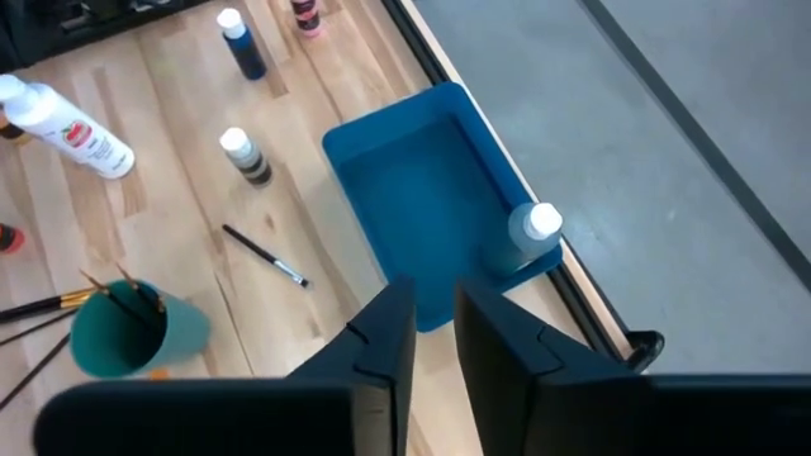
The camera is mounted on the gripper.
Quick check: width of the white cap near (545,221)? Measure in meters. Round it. 0.03m
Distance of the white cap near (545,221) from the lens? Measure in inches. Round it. 14in
